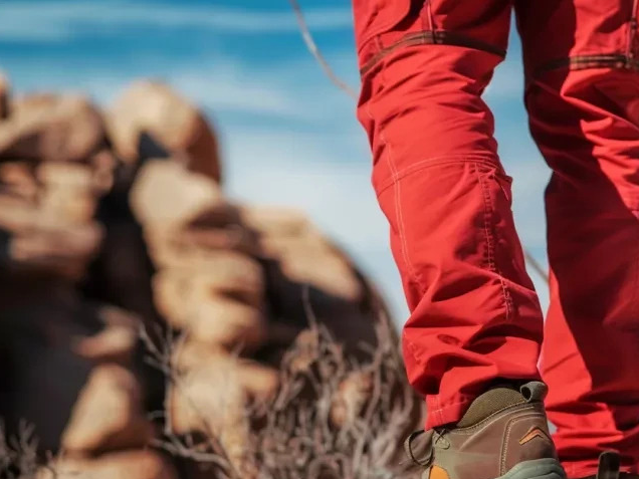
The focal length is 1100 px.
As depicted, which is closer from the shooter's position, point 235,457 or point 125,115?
point 235,457

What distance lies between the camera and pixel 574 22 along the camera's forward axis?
6.40 ft

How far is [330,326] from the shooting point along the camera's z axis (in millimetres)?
14059

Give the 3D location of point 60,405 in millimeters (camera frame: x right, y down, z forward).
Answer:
(-3070, 1968, 13024)

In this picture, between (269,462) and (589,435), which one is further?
(269,462)

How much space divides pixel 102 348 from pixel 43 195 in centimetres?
315

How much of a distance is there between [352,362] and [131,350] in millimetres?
10026

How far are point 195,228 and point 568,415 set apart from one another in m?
13.4

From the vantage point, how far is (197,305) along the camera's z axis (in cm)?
1432

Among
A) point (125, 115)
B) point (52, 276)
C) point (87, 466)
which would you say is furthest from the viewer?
point (125, 115)

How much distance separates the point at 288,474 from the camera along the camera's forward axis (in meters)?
3.63

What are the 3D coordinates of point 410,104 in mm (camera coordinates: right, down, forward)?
(147, -218, 1780)

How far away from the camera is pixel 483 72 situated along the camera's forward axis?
188cm

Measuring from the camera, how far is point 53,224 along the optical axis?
14.5m

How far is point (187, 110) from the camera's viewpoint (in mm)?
18491

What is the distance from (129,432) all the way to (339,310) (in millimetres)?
3513

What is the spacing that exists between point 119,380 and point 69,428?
83 cm

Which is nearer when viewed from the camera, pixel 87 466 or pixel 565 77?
pixel 565 77

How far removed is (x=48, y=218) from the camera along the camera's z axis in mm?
14635

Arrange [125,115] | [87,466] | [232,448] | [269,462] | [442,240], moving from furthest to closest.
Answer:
[125,115] → [87,466] → [232,448] → [269,462] → [442,240]

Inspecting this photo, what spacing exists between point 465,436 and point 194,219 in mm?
13653

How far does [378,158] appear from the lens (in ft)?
6.07

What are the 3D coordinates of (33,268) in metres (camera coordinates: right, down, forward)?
(-3.62, 0.37, 13.97)
